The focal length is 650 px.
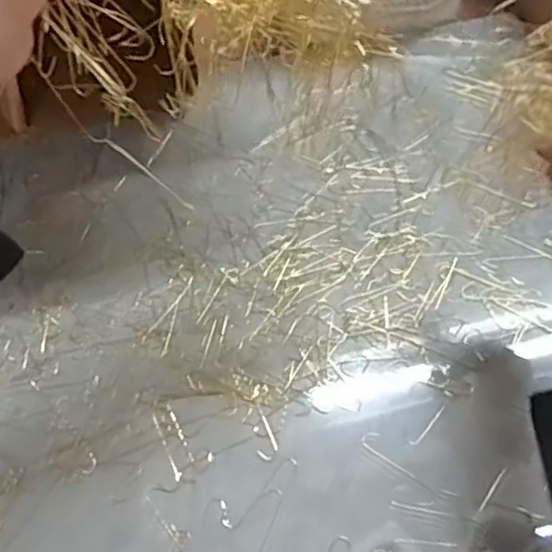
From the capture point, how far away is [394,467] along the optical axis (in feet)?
1.419

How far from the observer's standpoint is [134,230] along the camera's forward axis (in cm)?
56.4

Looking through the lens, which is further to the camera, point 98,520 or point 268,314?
point 268,314

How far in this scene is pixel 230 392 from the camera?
1.540 feet

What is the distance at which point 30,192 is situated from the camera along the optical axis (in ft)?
1.931

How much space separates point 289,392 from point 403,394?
81mm

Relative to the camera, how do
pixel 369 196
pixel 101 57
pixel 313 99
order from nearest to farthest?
pixel 101 57 → pixel 369 196 → pixel 313 99

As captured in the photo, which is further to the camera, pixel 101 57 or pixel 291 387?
pixel 291 387

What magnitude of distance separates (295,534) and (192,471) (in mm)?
81

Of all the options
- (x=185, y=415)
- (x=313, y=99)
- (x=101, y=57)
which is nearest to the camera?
(x=101, y=57)

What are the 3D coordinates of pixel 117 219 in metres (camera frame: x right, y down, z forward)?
(-0.139, -0.048, 0.572)

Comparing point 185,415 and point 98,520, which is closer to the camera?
point 98,520

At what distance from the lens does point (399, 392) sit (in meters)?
0.469

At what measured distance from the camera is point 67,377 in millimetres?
476

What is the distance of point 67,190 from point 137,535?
327mm

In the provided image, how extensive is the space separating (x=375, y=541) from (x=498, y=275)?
9.52 inches

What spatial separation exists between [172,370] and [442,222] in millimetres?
261

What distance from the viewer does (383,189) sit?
1.933ft

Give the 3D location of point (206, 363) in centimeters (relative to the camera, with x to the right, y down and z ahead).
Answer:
(-5.2, 6.6, 48.3)

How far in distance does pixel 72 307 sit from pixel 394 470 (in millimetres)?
277

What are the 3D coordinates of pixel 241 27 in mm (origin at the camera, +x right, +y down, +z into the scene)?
(-20, -132, 367)

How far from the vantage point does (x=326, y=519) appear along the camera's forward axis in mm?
417

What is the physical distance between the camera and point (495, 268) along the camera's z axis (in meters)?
0.541
